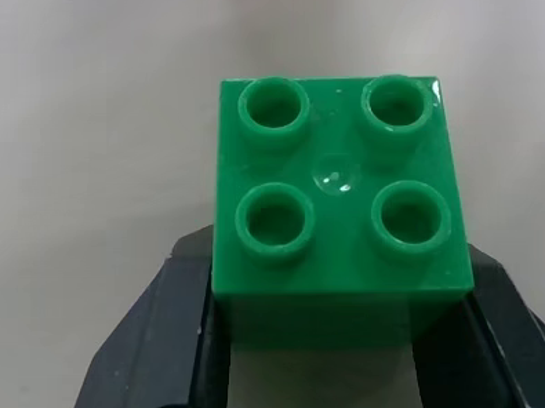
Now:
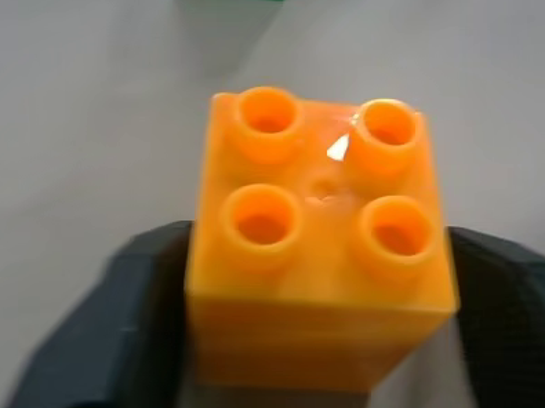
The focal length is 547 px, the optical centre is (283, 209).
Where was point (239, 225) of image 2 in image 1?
moved
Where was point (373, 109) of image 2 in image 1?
moved
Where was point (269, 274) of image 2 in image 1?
moved
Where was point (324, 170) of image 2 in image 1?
moved
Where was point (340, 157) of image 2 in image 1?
moved
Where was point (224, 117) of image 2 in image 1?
moved
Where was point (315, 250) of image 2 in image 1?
moved
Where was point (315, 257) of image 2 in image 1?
moved
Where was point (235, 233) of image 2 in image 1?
moved
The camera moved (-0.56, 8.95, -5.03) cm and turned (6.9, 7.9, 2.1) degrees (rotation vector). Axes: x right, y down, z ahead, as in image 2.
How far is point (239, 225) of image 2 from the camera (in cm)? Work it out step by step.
Match in image 1: it moved, so can't triangulate
Estimated depth ≈ 7.4 cm
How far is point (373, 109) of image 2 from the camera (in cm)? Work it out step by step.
Match in image 1: it moved, so can't triangulate
Estimated depth ≈ 8.6 cm
